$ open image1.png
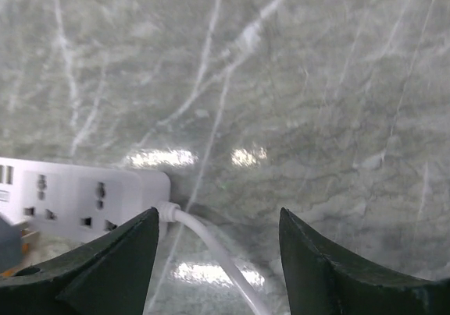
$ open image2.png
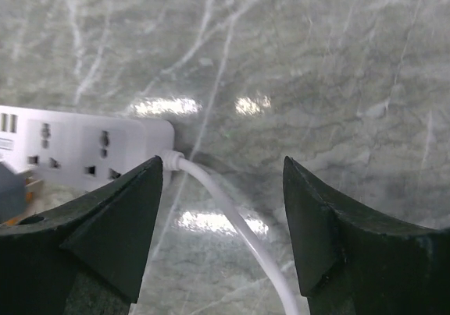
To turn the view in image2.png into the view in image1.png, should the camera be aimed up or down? up
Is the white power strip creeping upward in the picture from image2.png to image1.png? no
